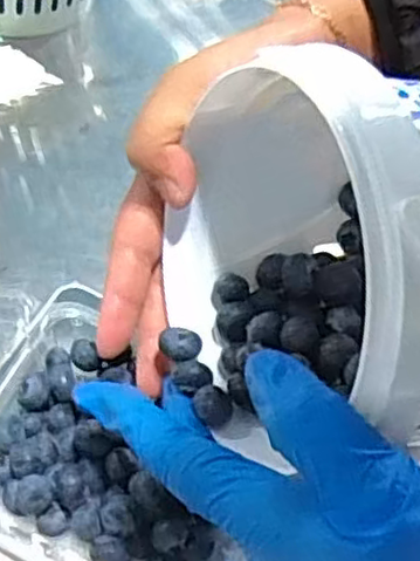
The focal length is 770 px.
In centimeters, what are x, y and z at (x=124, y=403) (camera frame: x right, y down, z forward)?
(-2.9, 4.2, 26.2)

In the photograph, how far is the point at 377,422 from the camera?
0.671 feet

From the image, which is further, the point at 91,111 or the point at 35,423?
the point at 91,111

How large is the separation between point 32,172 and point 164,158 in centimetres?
28.9

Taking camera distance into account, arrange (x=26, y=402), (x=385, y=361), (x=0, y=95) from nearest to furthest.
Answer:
(x=385, y=361) < (x=26, y=402) < (x=0, y=95)

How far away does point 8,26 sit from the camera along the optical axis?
2.079 ft

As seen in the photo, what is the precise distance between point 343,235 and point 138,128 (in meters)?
0.101

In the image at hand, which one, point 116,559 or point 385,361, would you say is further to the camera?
point 116,559

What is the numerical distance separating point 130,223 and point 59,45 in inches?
15.81

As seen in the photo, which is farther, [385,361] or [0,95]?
[0,95]

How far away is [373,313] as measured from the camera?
197mm

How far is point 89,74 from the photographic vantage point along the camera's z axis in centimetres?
63.0

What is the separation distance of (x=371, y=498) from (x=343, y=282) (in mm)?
124

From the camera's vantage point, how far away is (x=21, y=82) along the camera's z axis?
60.6 cm

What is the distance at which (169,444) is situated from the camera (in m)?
0.241

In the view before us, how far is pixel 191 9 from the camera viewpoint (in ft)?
2.362

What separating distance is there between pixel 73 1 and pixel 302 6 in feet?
1.280

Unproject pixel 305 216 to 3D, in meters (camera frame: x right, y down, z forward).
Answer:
(0.039, -0.027, 0.331)

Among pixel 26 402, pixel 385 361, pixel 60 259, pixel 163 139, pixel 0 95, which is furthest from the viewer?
pixel 0 95

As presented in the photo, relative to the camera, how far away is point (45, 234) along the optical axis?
51.8cm

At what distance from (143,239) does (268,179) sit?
2.20 inches

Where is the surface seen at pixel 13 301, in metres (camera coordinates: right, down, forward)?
(-0.125, 0.013, 0.479)

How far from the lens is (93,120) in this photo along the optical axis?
0.593m
